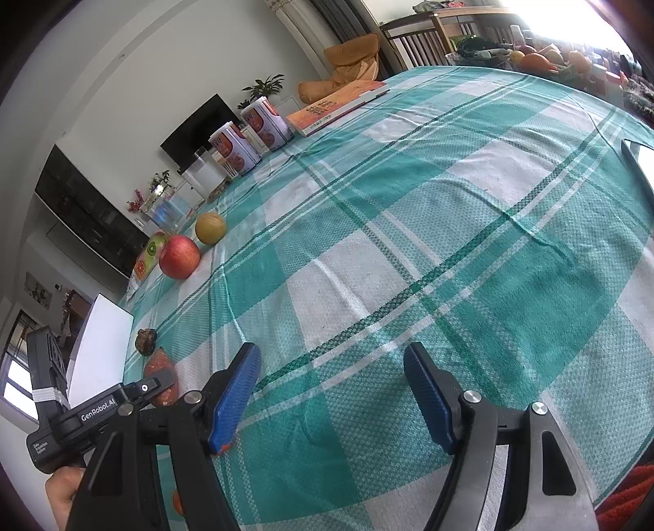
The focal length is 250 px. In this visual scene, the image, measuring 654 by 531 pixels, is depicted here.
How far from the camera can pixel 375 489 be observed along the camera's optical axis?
0.090 m

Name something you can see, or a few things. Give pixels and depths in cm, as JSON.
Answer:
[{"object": "apple", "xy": [178, 257], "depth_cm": 30.8}]

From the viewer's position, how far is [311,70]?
2069 millimetres

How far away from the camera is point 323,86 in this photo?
1.576 metres

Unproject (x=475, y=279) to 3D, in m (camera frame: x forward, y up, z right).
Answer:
(0.127, 0.001, 0.083)

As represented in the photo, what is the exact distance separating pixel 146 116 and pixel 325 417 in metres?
3.273

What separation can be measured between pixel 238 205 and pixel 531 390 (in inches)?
17.09

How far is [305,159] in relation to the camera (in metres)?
0.351

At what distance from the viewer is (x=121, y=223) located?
2.296m

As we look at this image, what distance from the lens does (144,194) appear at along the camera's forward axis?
7.615 feet

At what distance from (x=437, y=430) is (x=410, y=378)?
37 millimetres

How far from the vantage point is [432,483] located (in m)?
0.080

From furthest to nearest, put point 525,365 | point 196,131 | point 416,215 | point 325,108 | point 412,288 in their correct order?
point 196,131, point 325,108, point 416,215, point 412,288, point 525,365

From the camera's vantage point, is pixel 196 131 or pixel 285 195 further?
pixel 196 131

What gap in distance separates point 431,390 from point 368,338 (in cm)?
6.4

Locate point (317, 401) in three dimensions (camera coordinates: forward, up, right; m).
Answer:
(0.135, -0.071, -0.008)

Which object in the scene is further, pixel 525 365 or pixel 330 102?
pixel 330 102

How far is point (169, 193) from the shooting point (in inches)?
18.26
